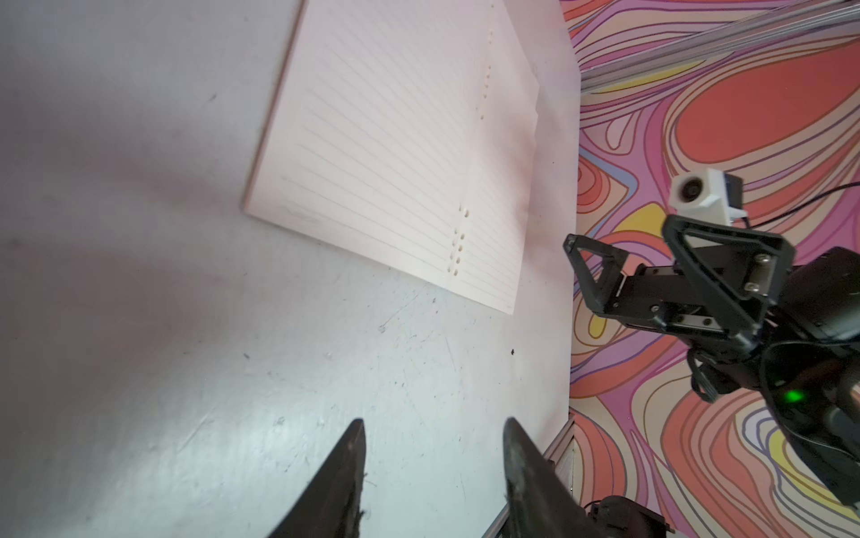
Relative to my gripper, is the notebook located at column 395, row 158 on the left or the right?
left
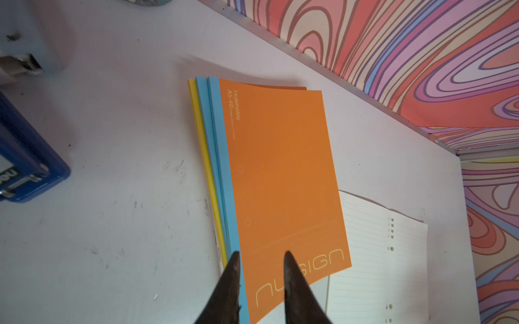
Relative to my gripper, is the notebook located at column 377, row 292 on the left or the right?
right
